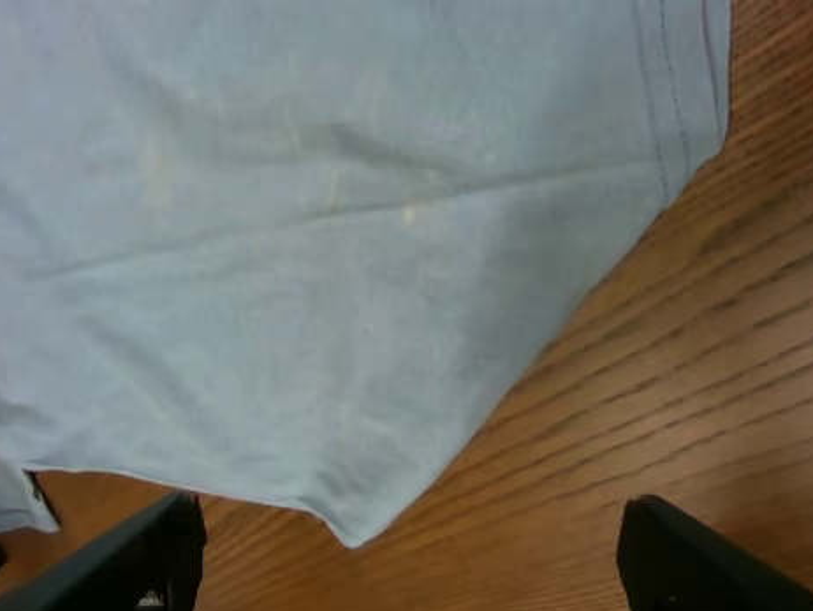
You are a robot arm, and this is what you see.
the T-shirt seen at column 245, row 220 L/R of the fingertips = Left
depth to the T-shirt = 0.230m
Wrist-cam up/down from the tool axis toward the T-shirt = Up
